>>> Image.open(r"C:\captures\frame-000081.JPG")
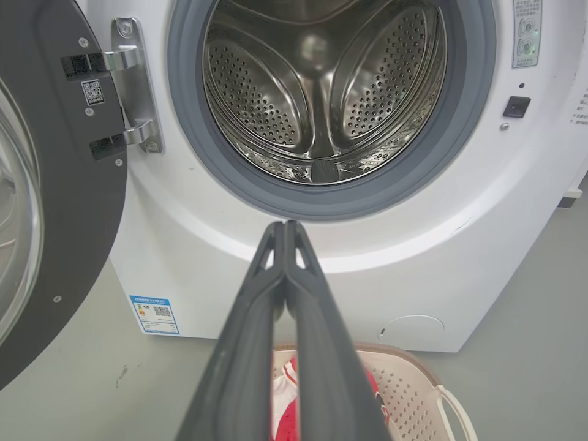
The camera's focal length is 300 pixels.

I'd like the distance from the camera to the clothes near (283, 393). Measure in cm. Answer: 42.1 cm
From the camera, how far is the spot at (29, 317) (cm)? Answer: 28.3 cm
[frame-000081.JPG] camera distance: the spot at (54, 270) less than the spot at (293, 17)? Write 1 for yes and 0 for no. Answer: 1
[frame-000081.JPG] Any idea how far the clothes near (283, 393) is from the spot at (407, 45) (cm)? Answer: 70.6 cm
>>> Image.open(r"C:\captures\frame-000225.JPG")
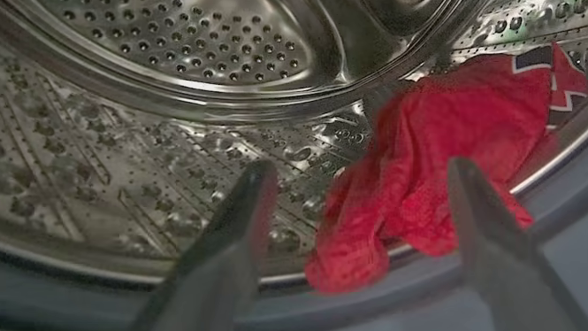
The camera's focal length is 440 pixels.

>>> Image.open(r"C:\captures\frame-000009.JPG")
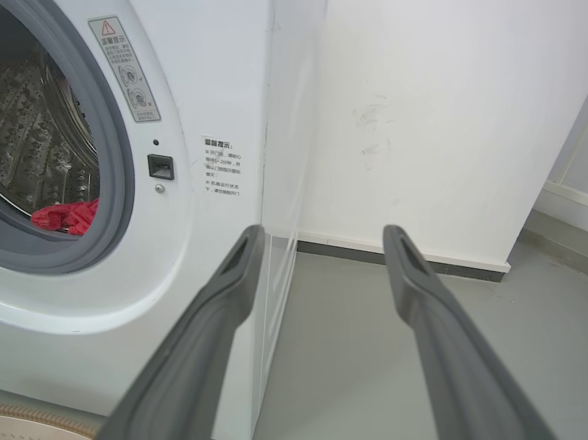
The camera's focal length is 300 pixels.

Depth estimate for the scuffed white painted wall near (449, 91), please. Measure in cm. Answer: 72.7 cm
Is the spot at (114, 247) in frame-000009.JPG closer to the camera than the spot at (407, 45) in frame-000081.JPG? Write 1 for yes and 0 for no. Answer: 1
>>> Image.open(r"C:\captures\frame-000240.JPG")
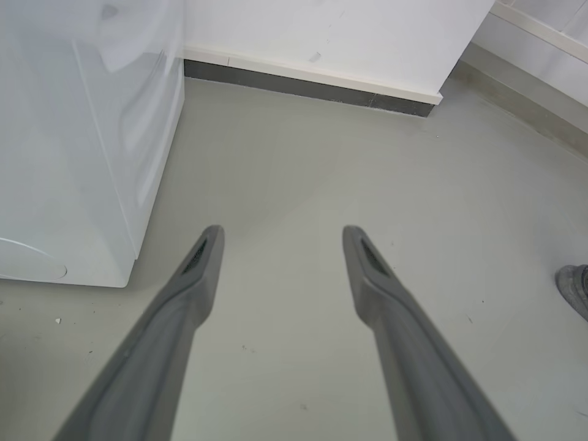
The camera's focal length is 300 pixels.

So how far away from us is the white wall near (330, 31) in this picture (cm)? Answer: 70.6 cm
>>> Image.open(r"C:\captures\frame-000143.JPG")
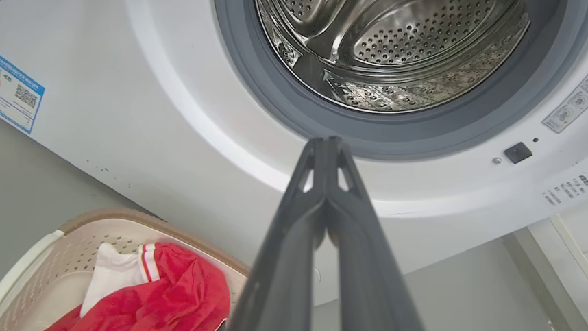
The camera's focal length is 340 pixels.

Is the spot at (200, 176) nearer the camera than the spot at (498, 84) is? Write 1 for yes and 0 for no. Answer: 0
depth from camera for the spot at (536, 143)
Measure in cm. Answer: 33.1 cm
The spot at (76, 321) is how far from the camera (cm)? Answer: 43.5 cm
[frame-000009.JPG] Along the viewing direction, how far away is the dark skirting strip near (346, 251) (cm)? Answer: 100.0 cm
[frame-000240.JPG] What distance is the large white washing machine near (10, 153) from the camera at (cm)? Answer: 19.6 cm
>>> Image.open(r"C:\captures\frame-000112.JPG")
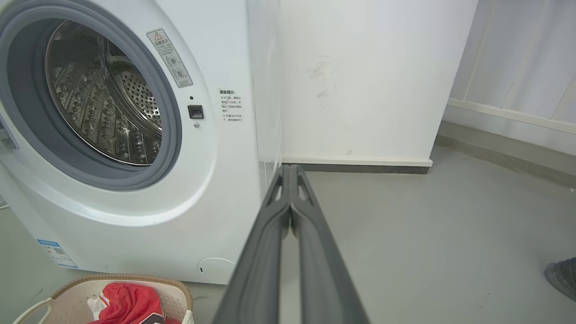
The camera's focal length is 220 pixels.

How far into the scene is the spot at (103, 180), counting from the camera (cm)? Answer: 44.2 cm
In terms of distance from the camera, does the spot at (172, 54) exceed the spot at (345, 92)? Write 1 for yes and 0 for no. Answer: 0
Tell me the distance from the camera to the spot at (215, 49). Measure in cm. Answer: 29.0 cm
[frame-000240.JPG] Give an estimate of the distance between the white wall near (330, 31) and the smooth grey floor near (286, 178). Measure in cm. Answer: 38.1 cm
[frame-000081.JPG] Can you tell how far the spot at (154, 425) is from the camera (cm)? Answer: 47.9 cm
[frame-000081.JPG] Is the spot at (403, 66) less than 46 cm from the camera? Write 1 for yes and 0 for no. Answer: 0
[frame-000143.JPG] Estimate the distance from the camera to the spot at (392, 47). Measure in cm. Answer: 69.1 cm
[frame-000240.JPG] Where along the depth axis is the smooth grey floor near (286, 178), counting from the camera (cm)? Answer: 62.4 cm
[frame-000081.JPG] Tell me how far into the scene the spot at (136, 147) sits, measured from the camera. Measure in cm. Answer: 35.5 cm
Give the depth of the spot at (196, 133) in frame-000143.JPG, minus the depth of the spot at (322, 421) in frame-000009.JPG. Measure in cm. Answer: -14.6 cm
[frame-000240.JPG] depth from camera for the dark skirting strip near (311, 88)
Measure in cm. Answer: 81.5 cm
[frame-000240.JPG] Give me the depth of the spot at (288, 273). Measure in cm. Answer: 48.8 cm
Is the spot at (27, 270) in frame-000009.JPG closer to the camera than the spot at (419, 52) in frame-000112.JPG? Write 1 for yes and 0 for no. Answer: 1
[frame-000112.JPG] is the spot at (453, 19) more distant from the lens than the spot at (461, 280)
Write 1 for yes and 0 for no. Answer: 1
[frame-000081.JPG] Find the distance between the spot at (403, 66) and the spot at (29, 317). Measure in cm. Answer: 76.8 cm
